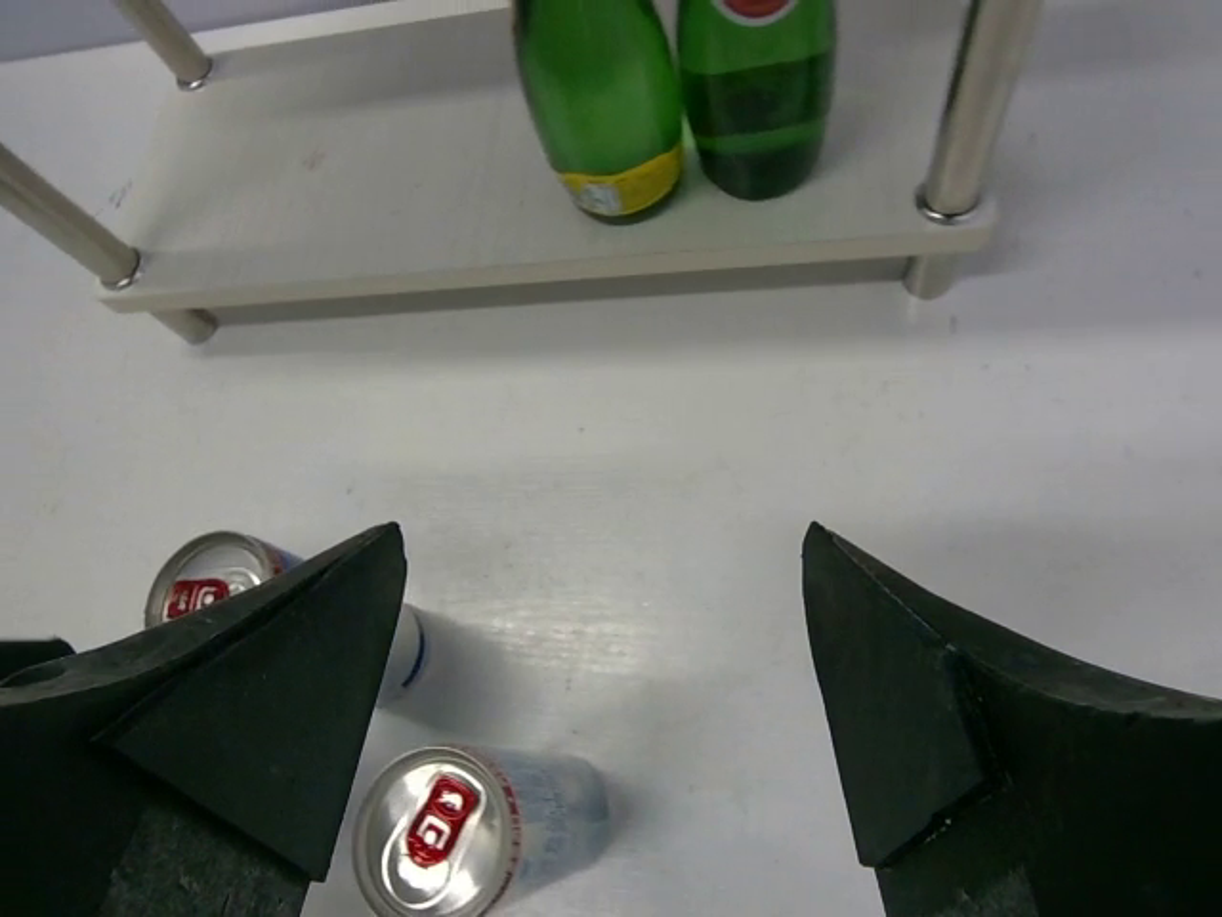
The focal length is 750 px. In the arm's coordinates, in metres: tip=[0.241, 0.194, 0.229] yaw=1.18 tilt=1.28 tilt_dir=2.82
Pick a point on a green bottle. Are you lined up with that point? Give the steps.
Green bottle: pixel (600, 81)
Spot straight below the gripper: (725, 676)
Gap right in the image ≈ -0.024 m
Gap up in the image ≈ 0.218 m
Image right, in the arm's axes = (cos(yaw), sin(yaw)) = (cos(1.18), sin(1.18)) = (0.381, 0.925)
Image up, in the arm's axes = (-sin(yaw), cos(yaw)) = (-0.925, 0.381)
Move = gap right · image right + gap up · image up = -0.024 · (0.381, 0.925) + 0.218 · (-0.925, 0.381) = (-0.211, 0.061) m
New position = tip + move = (0.241, 0.194) + (-0.211, 0.061) = (0.030, 0.255) m
Length of the move = √((-0.211)² + 0.061²) = 0.220 m
Lined up (within 0.02 m)? 0.220 ≥ 0.02, so no
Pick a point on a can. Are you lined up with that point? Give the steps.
Can: pixel (464, 826)
Spot straight below the gripper: (725, 676)
Gap right in the image ≈ -0.064 m
Gap up in the image ≈ -0.057 m
Image right, in the arm's axes = (cos(yaw), sin(yaw)) = (cos(1.18), sin(1.18)) = (0.381, 0.925)
Image up, in the arm's axes = (-sin(yaw), cos(yaw)) = (-0.925, 0.381)
Move = gap right · image right + gap up · image up = -0.064 · (0.381, 0.925) + (-0.057) · (-0.925, 0.381) = (0.028, -0.081) m
New position = tip + move = (0.241, 0.194) + (0.028, -0.081) = (0.269, 0.113) m
Length of the move = √(0.028² + (-0.081)²) = 0.086 m
Lined up (within 0.02 m)? 0.086 ≥ 0.02, so no
